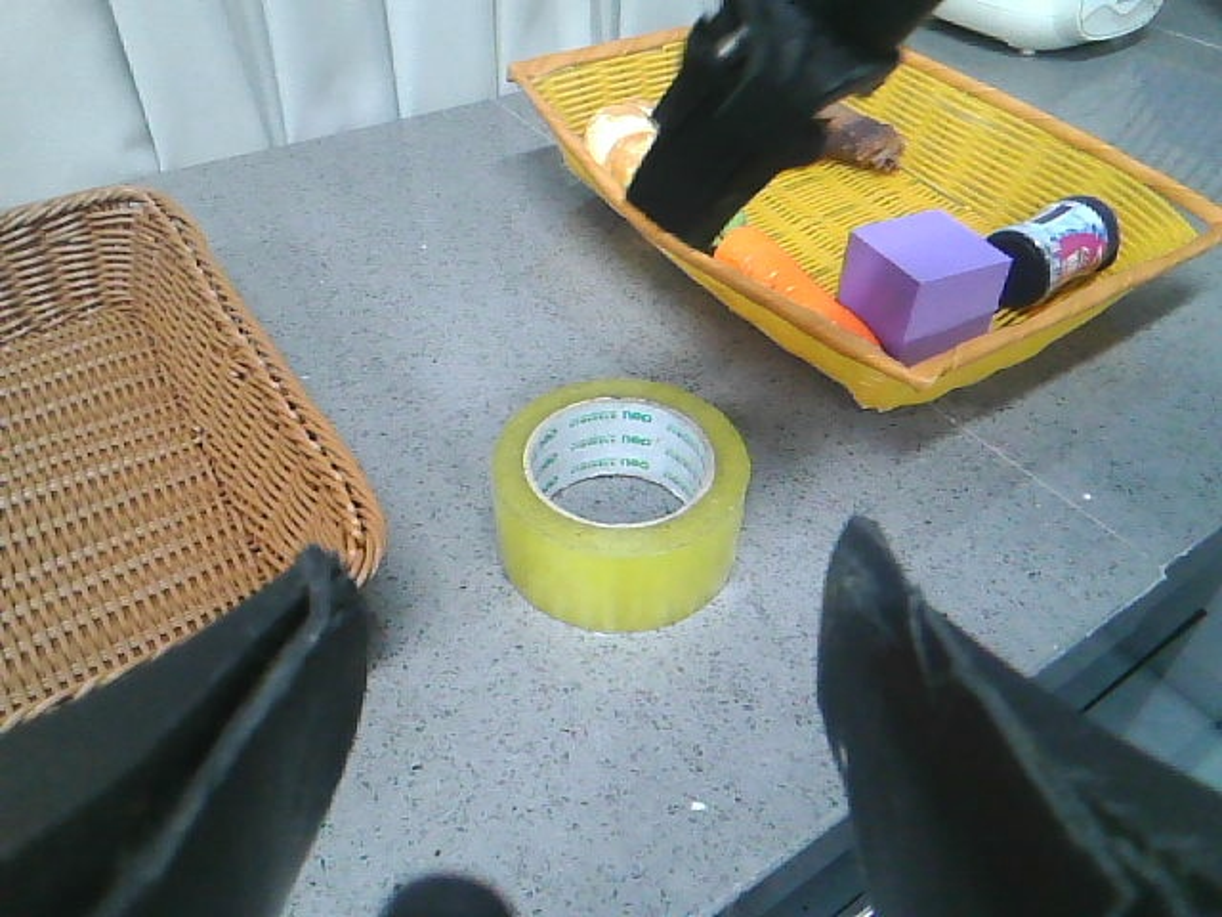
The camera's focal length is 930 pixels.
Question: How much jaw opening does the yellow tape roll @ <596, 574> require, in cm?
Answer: 10.0 cm

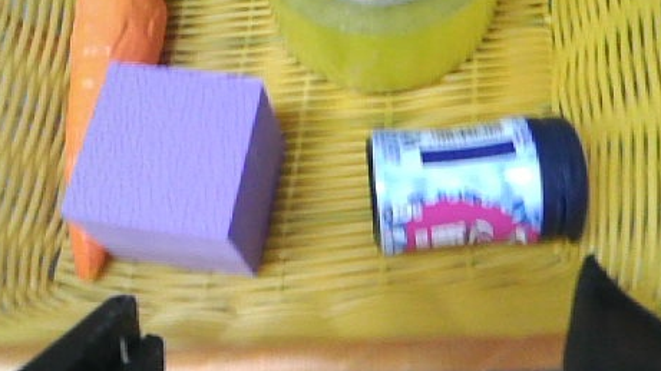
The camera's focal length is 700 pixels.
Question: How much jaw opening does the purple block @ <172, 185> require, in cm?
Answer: 7.5 cm

